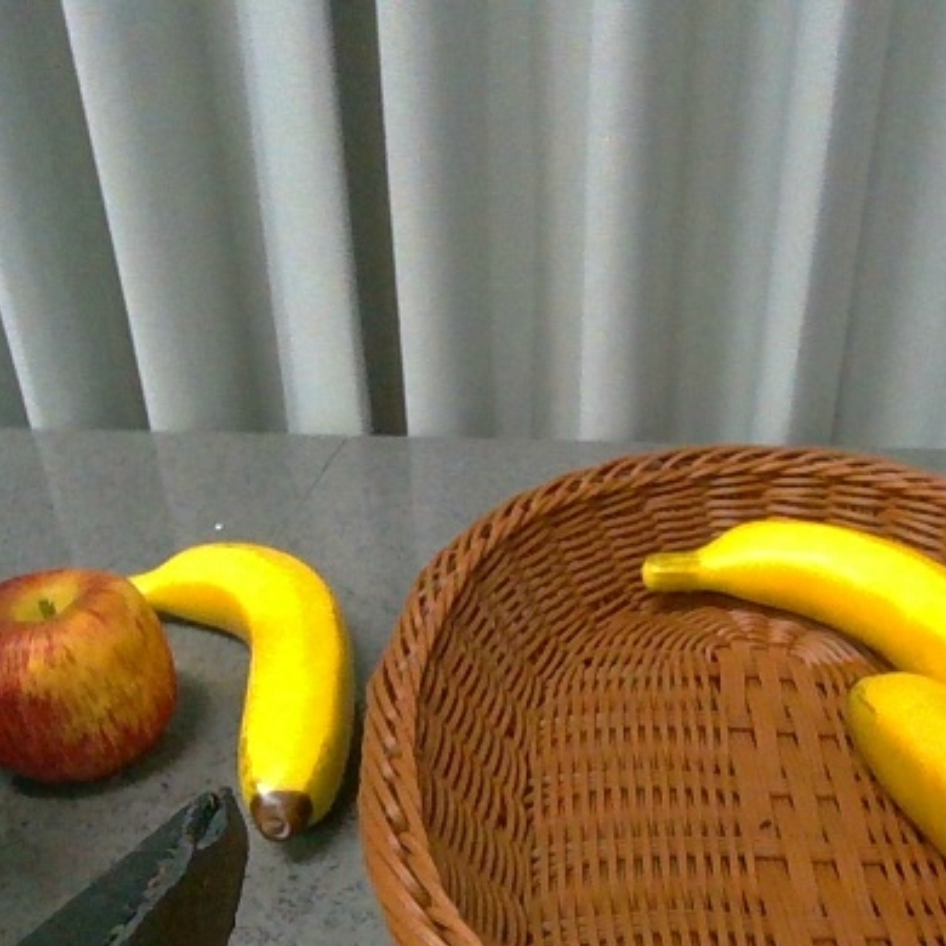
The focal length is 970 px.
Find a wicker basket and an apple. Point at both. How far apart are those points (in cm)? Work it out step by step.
Wicker basket: pixel (653, 886), depth ≈ 28.4 cm
Apple: pixel (59, 668), depth ≈ 31.2 cm
Difference across the image ≈ 19.9 cm
Depth difference = 31.2 − 28.4 = 2.8 cm
Straight-line distance = √(difference across the image² + depth difference²) = √(19.9² + 2.8²) = 20.1 cm
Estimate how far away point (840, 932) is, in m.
0.269
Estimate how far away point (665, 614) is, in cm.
40.8
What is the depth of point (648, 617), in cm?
40.7
